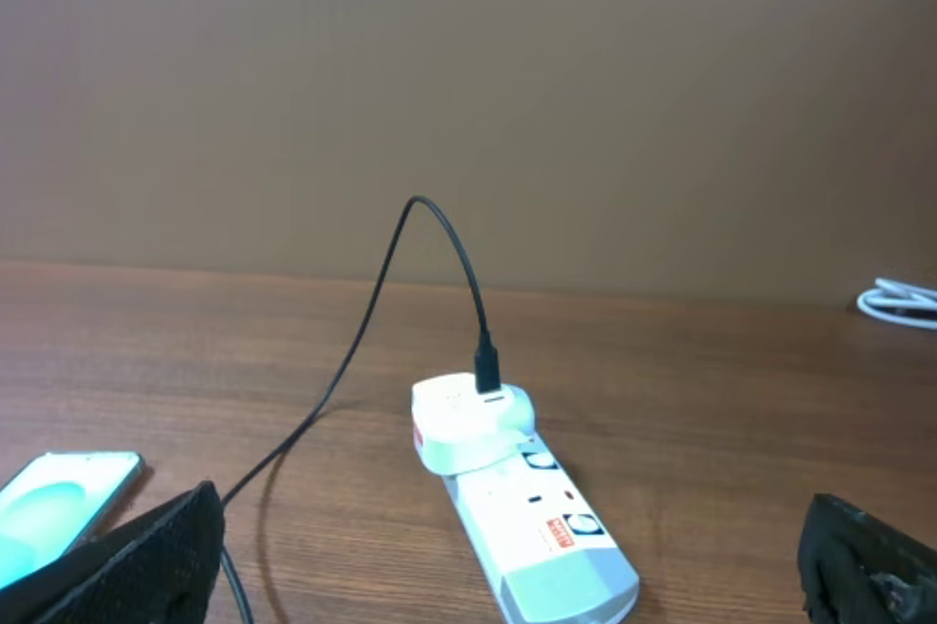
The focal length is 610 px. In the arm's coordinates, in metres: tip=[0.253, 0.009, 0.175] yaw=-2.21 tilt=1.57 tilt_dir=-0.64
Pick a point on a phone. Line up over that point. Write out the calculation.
Phone: at (47, 507)
Going straight down, the gripper lands: below the image
Gap right in the image ≈ -0.253 m
Gap up in the image ≈ 0.181 m
Image right, in the arm's axes = (cos(yaw), sin(yaw)) = (cos(-2.21), sin(-2.21)) = (-0.597, -0.803)
Image up, in the arm's axes = (-sin(yaw), cos(yaw)) = (0.803, -0.597)
Move = gap right × image right + gap up × image up = -0.253 × (-0.597, -0.803) + 0.181 × (0.803, -0.597) = (0.296, 0.095) m
Goal = tip + move = (0.253, 0.009) + (0.296, 0.095) = (0.549, 0.104) m
Length of the move = √(0.296² + 0.095²) = 0.311 m
Lined up before the move (within 0.02 m)? 0.311 ≥ 0.02, so no
